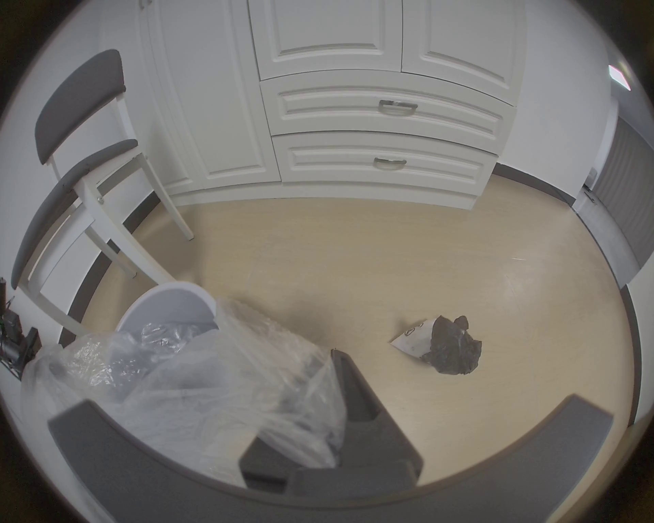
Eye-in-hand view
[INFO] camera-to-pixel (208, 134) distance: 0.486 m
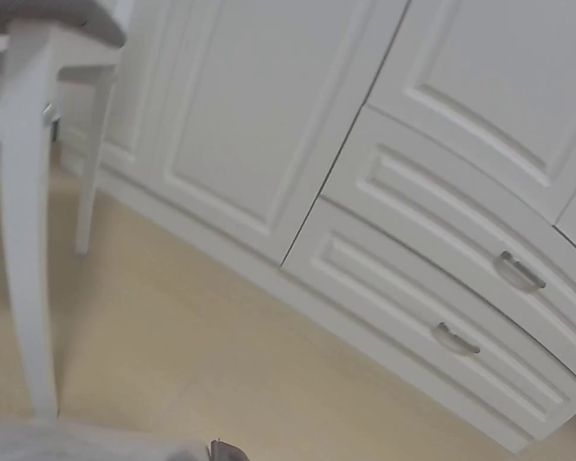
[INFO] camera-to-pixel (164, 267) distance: 0.634 m
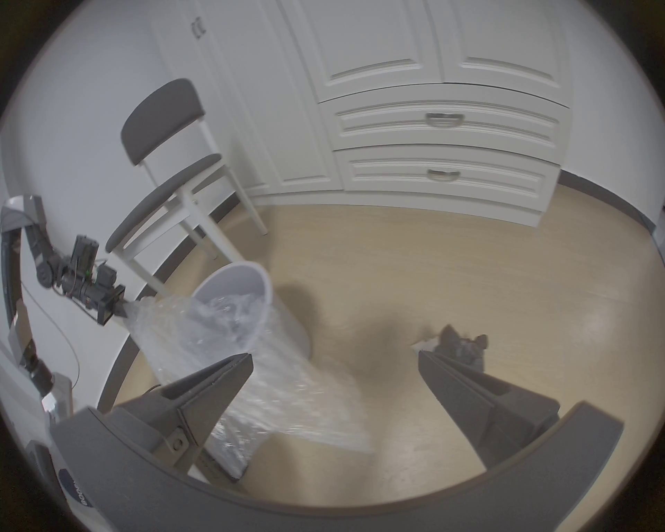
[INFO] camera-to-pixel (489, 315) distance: 0.345 m
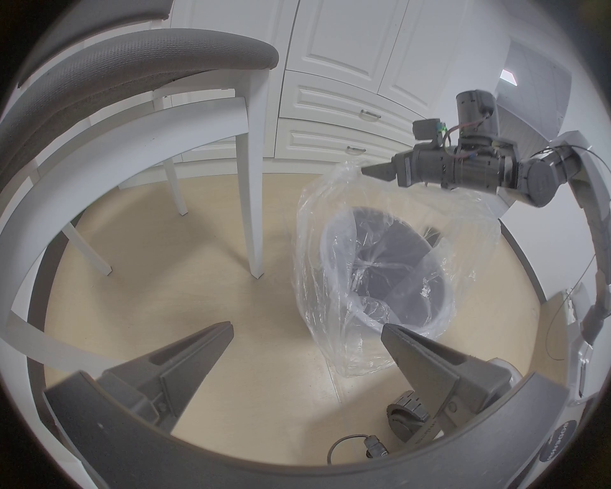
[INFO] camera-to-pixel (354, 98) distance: 0.518 m
